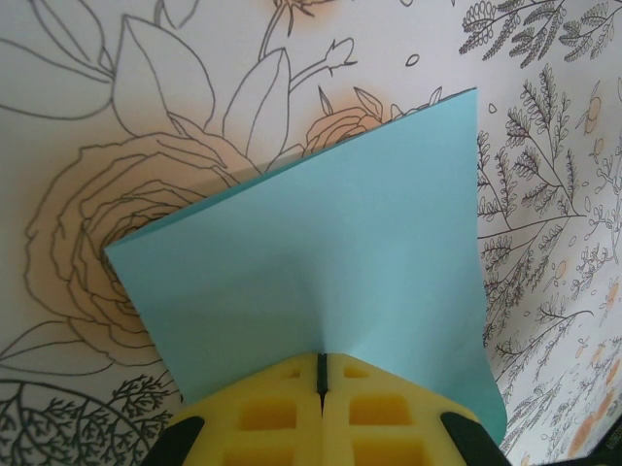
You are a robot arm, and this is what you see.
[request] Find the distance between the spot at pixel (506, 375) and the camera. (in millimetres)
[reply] about 169 millimetres
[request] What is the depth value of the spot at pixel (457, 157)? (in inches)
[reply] about 4.0 inches
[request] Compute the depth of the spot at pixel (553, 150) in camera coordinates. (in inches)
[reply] about 5.3 inches
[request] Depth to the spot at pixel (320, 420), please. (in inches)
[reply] about 2.4 inches
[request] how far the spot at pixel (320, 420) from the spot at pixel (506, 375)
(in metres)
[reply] about 0.142 metres
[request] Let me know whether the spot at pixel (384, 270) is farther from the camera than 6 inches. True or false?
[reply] false
